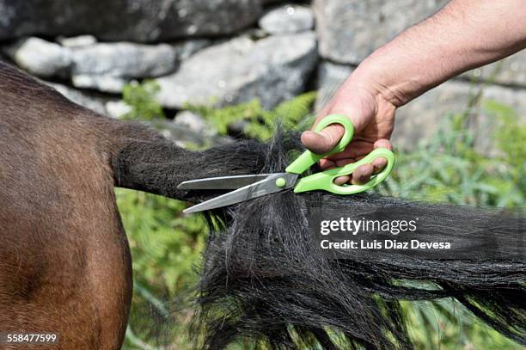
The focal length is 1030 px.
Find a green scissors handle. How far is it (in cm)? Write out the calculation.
Position in the image: (337, 172)
Opposite edges: (286, 171), (394, 155)
Size in the image = √((394 − 286)² + (171 − 155)²) = 109 px
Real size ≈ 10.4 cm
Depth = focal length × real size ÷ size in the image = 1030 × 10.4 ÷ 109 = 98.3 cm
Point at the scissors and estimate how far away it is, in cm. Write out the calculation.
Position in the image: (292, 175)
Opposite edges: (184, 211), (392, 152)
Size in the image = √((392 − 184)² + (211 − 152)²) = 216 px
Real size ≈ 20.7 cm
Depth = focal length × real size ÷ size in the image = 1030 × 20.7 ÷ 216 = 98.7 cm
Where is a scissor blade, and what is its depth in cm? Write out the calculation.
Position in the image: (247, 193)
Opposite edges: (183, 211), (296, 176)
Size in the image = √((296 − 183)² + (211 − 176)²) = 118 px
Real size ≈ 11.4 cm
Depth = focal length × real size ÷ size in the image = 1030 × 11.4 ÷ 118 = 99.5 cm
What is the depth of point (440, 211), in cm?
98.2
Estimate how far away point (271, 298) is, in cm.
98.7
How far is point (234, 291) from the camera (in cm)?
100.1
